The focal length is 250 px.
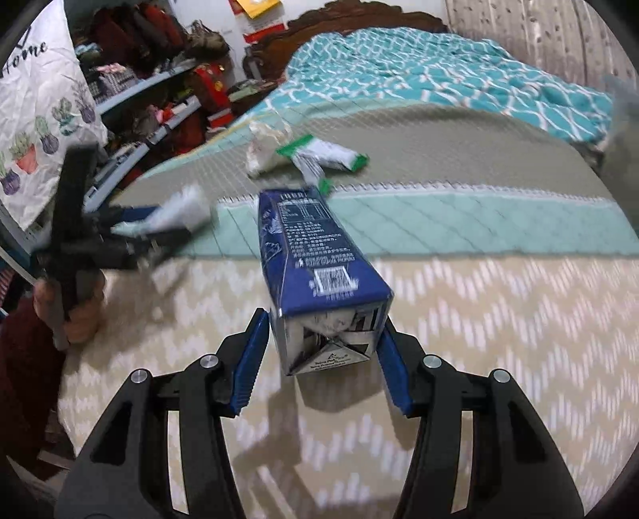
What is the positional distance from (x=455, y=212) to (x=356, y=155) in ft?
0.431

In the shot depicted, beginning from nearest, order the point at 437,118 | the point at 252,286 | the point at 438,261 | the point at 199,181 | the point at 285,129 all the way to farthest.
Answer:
the point at 438,261 → the point at 252,286 → the point at 285,129 → the point at 437,118 → the point at 199,181

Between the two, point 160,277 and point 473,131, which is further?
point 473,131

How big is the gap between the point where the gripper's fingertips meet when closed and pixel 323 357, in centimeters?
3.8

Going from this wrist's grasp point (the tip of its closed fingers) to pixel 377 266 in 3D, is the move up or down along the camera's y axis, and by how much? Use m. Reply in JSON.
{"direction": "up", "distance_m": 0.030}

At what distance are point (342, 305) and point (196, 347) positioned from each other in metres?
0.139

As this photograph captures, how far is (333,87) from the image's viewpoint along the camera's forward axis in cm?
73.0

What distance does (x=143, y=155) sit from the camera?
1.017 m

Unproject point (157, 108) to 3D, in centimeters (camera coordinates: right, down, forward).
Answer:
(-108.5, -100.3, 116.1)

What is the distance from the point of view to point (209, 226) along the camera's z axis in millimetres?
253

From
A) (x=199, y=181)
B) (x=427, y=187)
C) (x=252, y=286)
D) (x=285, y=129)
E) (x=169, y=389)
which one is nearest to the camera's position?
(x=169, y=389)

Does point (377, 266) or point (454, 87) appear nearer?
point (377, 266)

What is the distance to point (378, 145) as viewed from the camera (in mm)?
295

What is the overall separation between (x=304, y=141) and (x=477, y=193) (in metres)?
0.209

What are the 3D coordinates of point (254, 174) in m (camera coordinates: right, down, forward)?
(-0.084, -0.107, 0.300)

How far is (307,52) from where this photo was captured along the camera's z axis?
51.56 inches

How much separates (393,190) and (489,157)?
0.147 m

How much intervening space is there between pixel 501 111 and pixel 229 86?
2.161m

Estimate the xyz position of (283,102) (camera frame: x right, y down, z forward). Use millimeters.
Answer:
(-114, -495, 669)

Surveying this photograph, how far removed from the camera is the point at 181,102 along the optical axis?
1390 millimetres

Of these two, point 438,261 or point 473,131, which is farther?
point 473,131

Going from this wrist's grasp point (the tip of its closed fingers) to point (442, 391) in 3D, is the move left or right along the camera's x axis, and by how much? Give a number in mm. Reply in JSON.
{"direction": "right", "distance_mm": 35}

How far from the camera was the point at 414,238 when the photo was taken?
7.01 inches

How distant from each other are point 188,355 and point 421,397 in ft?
0.531

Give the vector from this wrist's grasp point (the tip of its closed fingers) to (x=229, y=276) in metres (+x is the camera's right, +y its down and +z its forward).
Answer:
(-0.077, -0.021, 0.068)

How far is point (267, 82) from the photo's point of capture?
1.567 meters

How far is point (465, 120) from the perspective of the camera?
297mm
